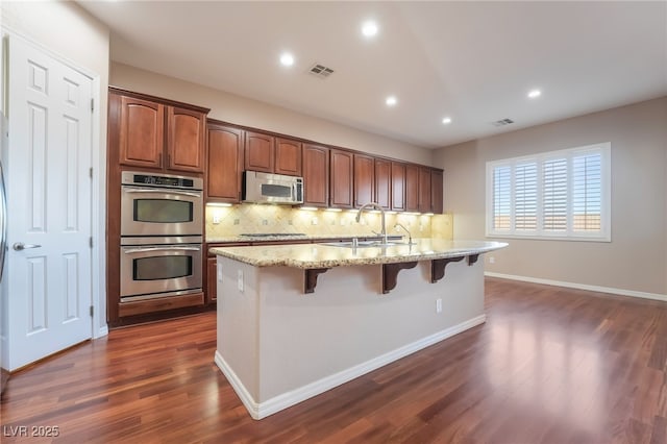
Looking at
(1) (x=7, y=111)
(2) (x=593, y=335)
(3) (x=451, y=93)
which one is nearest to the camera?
(1) (x=7, y=111)

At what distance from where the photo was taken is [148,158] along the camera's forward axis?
3.10 meters

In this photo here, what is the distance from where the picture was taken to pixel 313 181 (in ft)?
15.7

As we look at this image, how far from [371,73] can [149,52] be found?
2538mm

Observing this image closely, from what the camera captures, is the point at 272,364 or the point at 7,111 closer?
the point at 272,364

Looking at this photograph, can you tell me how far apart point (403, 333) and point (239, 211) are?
300cm

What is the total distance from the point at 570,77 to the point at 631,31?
865 mm

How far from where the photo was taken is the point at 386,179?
5863 mm

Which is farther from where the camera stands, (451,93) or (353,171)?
(353,171)

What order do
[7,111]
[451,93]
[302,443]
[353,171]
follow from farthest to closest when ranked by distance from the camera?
[353,171]
[451,93]
[7,111]
[302,443]

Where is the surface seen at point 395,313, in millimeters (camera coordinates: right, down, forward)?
(499, 734, 2322)

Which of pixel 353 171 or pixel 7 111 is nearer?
pixel 7 111

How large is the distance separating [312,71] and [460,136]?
3.96m

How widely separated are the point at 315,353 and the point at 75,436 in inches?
49.9

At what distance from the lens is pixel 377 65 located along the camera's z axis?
338cm

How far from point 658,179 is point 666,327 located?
242 cm

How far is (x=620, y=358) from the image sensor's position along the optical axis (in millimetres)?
2361

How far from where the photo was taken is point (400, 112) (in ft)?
15.9

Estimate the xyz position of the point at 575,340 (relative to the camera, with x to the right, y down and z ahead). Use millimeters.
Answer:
(2293, 1119, 2729)

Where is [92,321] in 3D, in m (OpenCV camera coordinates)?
(-2.22, 0.92, 2.66)

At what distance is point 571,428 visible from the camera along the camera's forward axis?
5.07ft

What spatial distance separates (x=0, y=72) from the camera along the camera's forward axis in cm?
203

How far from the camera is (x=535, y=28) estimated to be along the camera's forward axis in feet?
8.94
